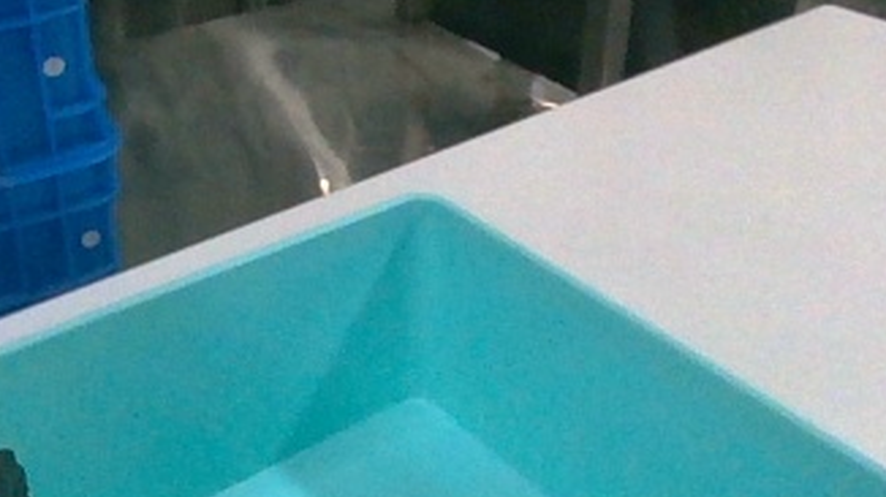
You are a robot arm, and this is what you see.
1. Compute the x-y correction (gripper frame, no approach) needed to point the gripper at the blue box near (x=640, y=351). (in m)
The gripper should go 0.08 m right and 0.15 m down.
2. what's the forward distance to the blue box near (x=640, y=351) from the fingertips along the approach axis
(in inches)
That'd be 9 in.
